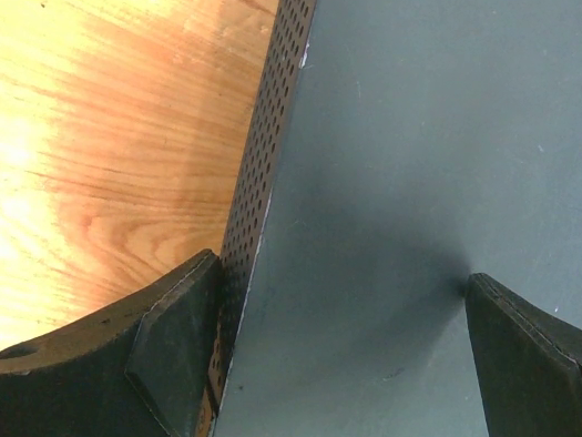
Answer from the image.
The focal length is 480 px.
<question>distance camera the spot at (256,305)
Use centimeters.</question>
<answer>12.7 centimeters.</answer>
<question>Say the depth of the spot at (300,415). Use centimeters.</question>
<answer>13.8 centimeters.</answer>
<question>Checking: how far is the spot at (300,415) from the spot at (256,305) (centimeters)?</question>
<answer>3.8 centimeters.</answer>
<question>Along the viewing direction, how far away is the spot at (8,243) (centimeters)?</question>
<answer>14.7 centimeters.</answer>
<question>Which is closest to the camera between the spot at (376,134) and the spot at (196,220)?</question>
<answer>The spot at (376,134).</answer>
